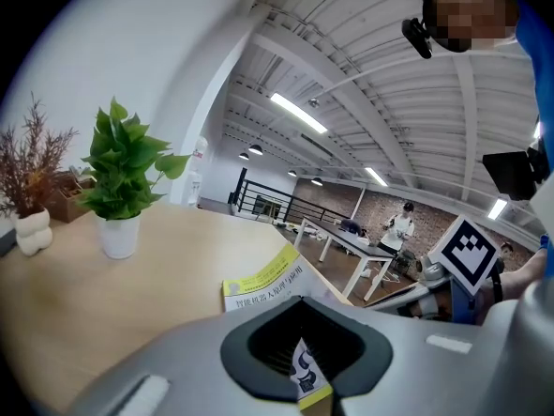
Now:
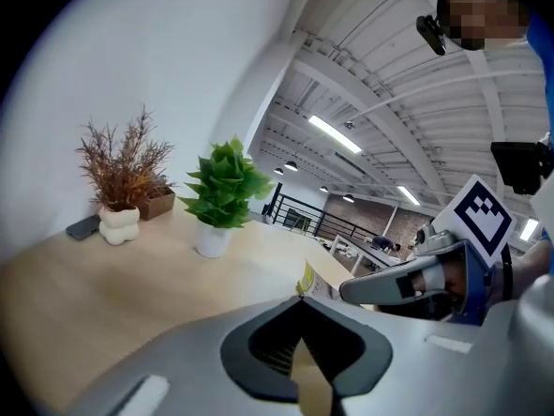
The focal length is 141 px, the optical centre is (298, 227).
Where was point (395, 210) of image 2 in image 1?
[363, 192]
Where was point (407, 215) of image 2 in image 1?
[375, 196]
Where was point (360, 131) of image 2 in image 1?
[326, 111]
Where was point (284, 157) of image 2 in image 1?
[249, 141]
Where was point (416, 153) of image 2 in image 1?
[384, 134]
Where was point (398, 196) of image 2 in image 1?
[366, 178]
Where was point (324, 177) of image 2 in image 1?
[292, 160]
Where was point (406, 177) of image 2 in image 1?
[373, 158]
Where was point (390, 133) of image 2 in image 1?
[357, 113]
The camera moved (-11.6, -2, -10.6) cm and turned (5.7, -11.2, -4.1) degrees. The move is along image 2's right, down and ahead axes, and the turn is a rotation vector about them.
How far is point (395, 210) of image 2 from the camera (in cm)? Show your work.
In image 1: (363, 192)
Lens distortion: too large to triangulate
Depth ≈ 463.1 cm
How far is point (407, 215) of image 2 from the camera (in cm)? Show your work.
In image 1: (375, 196)
Lens distortion: too large to triangulate
Depth ≈ 441.2 cm
